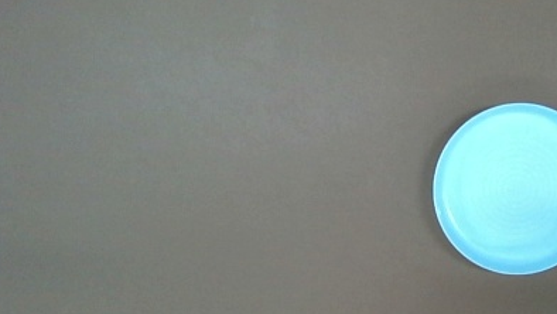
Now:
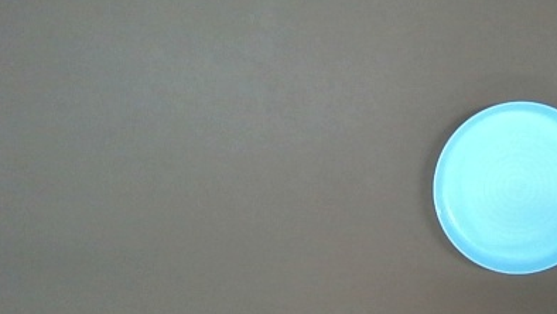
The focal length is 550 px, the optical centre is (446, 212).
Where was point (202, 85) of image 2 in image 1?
[203, 86]
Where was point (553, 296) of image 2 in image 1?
[552, 296]
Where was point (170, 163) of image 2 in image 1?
[170, 164]
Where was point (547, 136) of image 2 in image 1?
[547, 137]
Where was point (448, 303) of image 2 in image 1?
[448, 303]
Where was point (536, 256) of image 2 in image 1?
[535, 257]
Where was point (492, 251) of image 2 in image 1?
[492, 251]
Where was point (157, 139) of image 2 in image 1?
[158, 140]
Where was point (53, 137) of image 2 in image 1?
[53, 138]
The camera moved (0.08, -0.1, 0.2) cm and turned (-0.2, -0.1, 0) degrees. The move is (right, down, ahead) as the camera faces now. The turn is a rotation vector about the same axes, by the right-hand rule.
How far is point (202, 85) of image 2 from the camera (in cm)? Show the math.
Same point in image 1: (203, 86)
Lens distortion: small
Corrected for the turn = (203, 86) rotated by (0.2, 0.1, 0) degrees = (204, 84)
Shift in x = 204 − 202 = 2 px, too small to triangulate
Depth ≈ 58.0 cm
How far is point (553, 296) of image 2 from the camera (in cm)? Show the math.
Same point in image 1: (552, 296)
Lens distortion: small
Corrected for the turn = (552, 296) rotated by (0.2, 0.1, 0) degrees = (553, 294)
Shift in y = 294 − 296 = -2 px, too small to triangulate
Depth ≈ 62.2 cm
